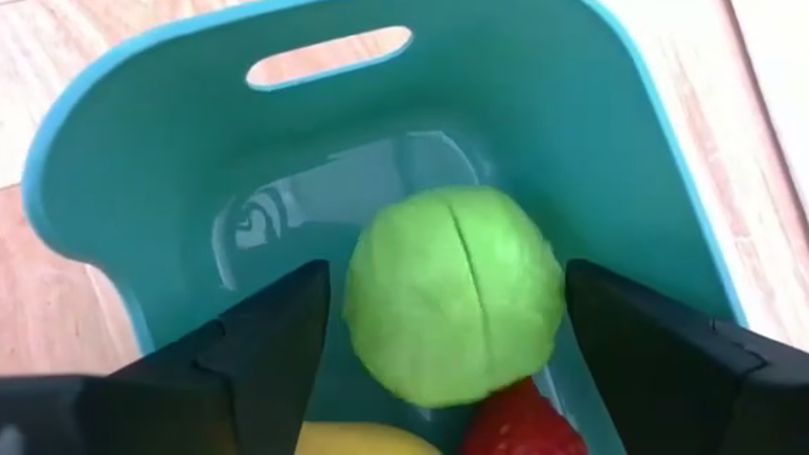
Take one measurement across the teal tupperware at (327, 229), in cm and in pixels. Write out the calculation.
Real size ~ 10.5 cm
Edge pixels: (129, 310), (656, 96)
Apparent size = sqrt((656 - 129)**2 + (310 - 96)**2) = 569 px
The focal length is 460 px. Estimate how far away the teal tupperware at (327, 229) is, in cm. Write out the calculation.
Depth = focal length * real size / apparent size = 460 * 10.5 / 569 = 8.5 cm
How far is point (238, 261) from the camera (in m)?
0.12
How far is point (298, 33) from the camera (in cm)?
8.0
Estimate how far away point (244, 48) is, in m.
0.08
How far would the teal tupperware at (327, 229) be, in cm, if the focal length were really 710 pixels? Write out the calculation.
Depth = focal length * real size / apparent size = 710 * 10.5 / 569 = 13.1 cm
